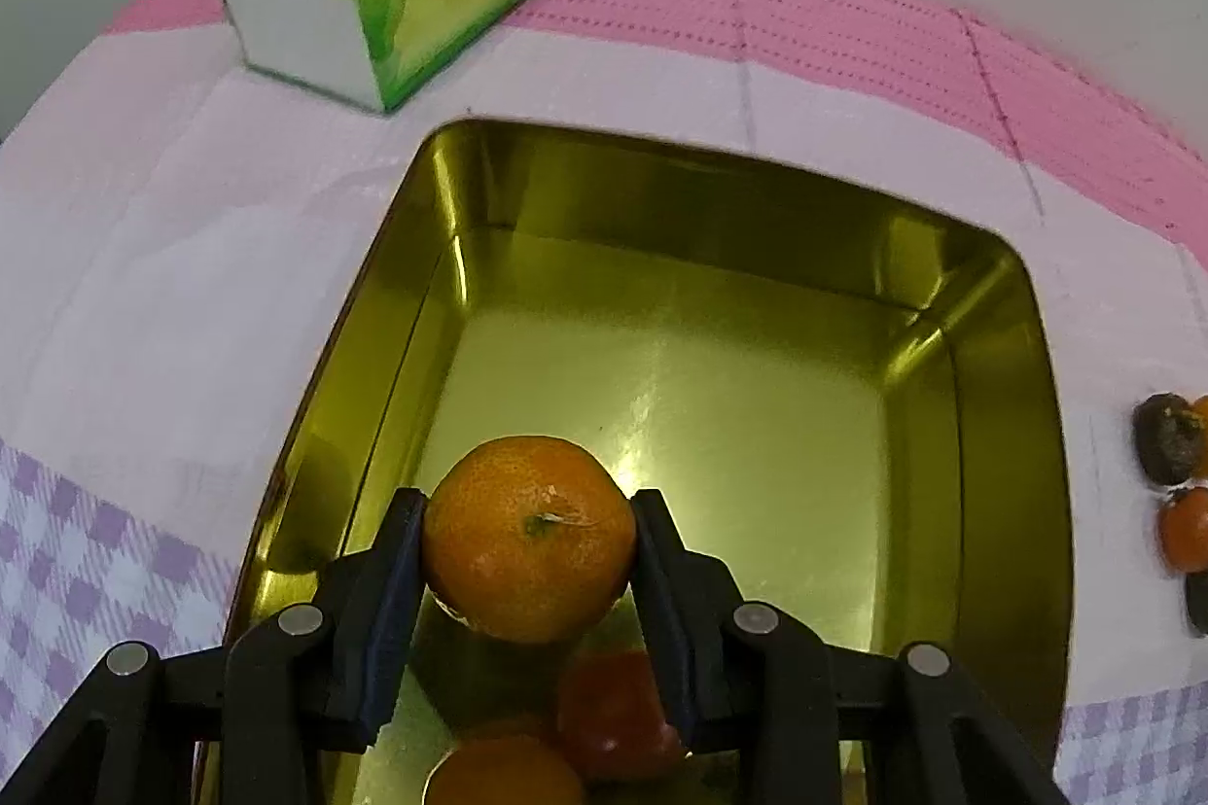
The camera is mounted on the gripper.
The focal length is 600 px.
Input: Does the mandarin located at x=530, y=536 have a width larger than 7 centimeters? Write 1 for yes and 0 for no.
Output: 0
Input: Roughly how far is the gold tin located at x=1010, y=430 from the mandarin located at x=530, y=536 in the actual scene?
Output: Close to 0.135 meters.
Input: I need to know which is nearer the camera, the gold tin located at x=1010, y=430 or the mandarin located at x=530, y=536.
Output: That's the mandarin.
